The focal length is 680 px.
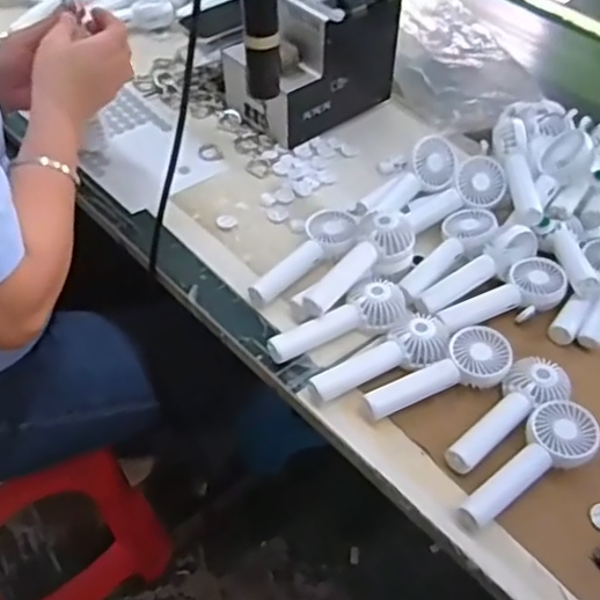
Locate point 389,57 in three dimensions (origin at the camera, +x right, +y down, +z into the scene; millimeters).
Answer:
(115, -303, 897)

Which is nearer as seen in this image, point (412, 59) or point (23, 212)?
point (23, 212)

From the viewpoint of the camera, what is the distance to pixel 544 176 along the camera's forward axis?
72.9 centimetres

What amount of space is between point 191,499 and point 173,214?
688 mm

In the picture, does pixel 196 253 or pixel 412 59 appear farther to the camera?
pixel 412 59

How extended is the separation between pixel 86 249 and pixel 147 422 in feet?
1.778

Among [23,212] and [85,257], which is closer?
[23,212]

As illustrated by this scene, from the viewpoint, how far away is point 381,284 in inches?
25.90

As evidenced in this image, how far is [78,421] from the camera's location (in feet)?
2.487

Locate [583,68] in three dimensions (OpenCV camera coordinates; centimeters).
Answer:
(46.9, -37.8, 115.6)

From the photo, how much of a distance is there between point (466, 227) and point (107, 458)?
593 millimetres

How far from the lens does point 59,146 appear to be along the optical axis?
2.229 ft

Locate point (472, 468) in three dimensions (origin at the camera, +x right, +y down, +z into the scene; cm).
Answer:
(14.1, 13.8, 53.4)

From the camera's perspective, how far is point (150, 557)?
3.689ft

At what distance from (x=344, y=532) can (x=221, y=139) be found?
2.515 ft

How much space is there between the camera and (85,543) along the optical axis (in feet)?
4.050

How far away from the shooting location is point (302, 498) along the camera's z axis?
1.280 m

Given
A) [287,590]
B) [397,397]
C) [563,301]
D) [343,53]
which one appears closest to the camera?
[397,397]

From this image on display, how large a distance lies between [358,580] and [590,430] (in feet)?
2.562

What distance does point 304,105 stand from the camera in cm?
84.6

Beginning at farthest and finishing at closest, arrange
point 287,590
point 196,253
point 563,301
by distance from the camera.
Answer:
1. point 287,590
2. point 196,253
3. point 563,301

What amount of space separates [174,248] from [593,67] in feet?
2.630

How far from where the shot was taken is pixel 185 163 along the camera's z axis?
836 mm
